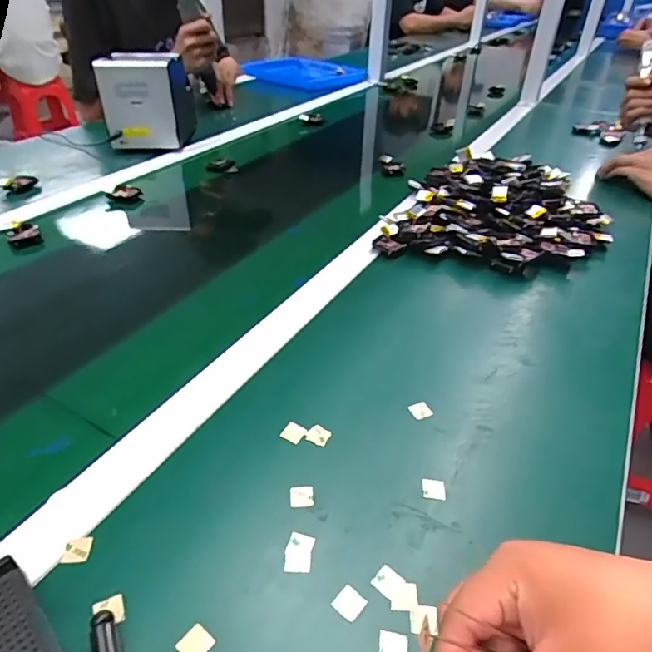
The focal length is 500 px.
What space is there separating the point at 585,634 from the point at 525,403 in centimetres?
22.9

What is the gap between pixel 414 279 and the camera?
1.931ft

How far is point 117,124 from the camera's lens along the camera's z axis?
0.89 m

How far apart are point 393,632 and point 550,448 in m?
0.19

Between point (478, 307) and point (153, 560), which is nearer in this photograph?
point (153, 560)

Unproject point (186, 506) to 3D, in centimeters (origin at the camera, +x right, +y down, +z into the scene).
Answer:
(-9.4, 12.2, 33.8)

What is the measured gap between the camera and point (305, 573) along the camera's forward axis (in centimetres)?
30.6

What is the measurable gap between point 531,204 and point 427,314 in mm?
261

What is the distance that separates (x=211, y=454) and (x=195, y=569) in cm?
8.6

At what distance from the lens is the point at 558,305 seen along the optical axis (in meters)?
0.56

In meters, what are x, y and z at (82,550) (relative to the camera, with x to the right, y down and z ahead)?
(-0.151, 0.140, 0.311)

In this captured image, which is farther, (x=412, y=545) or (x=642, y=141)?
(x=642, y=141)

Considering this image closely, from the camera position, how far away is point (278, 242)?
0.64 m

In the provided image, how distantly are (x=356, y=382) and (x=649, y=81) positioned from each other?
86.6 cm

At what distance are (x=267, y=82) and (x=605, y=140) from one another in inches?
37.06

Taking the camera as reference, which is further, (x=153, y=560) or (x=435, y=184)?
(x=435, y=184)

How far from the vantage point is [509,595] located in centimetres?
23.8

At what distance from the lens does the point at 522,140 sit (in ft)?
3.56

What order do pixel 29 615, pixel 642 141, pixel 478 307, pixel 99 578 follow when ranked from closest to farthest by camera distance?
pixel 29 615 < pixel 99 578 < pixel 478 307 < pixel 642 141

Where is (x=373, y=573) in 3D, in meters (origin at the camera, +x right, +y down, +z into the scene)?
(0.029, 0.152, 0.308)

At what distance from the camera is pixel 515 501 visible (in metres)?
0.35

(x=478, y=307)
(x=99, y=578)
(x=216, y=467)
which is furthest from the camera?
(x=478, y=307)

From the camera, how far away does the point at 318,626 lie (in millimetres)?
282
